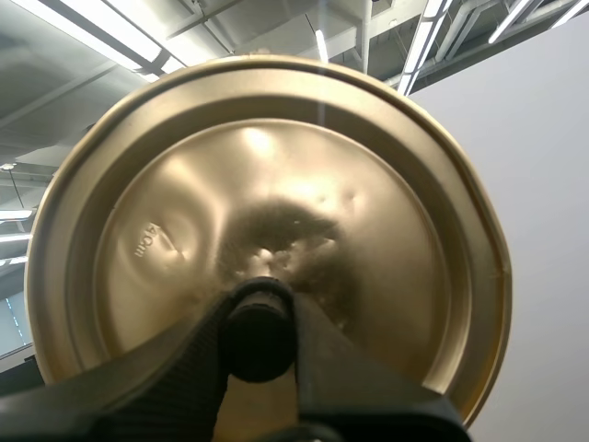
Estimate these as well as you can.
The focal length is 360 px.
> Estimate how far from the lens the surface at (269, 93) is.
5.0 in.
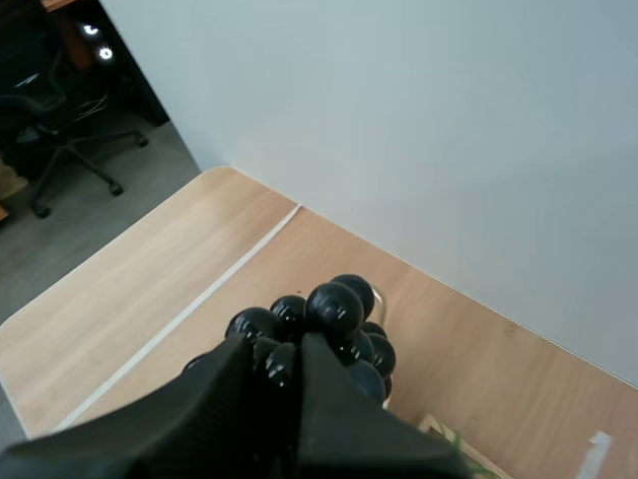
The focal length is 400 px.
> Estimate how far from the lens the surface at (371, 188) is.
17.9 in.
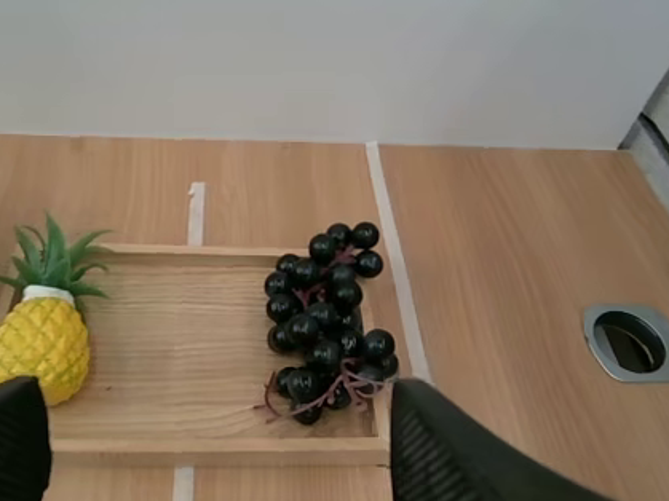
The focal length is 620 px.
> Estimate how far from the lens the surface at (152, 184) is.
20.9 in.
